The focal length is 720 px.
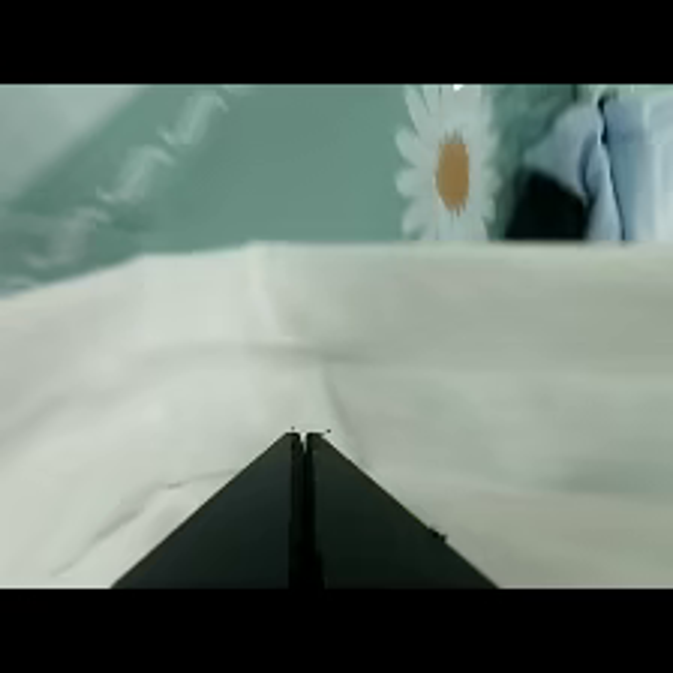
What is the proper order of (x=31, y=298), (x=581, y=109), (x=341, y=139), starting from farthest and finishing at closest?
(x=581, y=109)
(x=341, y=139)
(x=31, y=298)

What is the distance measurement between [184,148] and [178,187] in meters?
0.014

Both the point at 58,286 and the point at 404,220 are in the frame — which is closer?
the point at 58,286

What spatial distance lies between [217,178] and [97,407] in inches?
3.86

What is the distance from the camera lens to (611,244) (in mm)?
476

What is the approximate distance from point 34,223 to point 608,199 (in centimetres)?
37.6

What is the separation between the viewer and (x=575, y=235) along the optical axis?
480 millimetres

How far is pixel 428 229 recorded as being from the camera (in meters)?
0.409

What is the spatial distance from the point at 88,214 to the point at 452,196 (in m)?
0.247

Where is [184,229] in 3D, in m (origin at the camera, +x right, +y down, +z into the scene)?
(-0.048, -0.045, 0.271)

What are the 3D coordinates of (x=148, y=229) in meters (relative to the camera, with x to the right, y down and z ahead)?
(-0.059, -0.042, 0.258)

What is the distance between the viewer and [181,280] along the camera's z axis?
27.4cm

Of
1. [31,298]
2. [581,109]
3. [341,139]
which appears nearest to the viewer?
[31,298]

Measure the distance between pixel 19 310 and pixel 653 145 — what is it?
1.363 feet

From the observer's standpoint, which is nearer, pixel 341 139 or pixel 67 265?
pixel 67 265

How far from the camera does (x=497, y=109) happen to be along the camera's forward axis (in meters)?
0.450

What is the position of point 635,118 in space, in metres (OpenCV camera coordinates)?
(0.207, -0.148, 0.465)

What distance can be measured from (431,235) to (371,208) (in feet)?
0.210

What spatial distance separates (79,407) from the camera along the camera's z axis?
24.8 centimetres

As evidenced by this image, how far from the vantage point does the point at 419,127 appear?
384 millimetres

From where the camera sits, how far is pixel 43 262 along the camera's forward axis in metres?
0.228

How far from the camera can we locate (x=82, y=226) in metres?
0.237

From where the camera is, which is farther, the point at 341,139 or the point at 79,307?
the point at 341,139
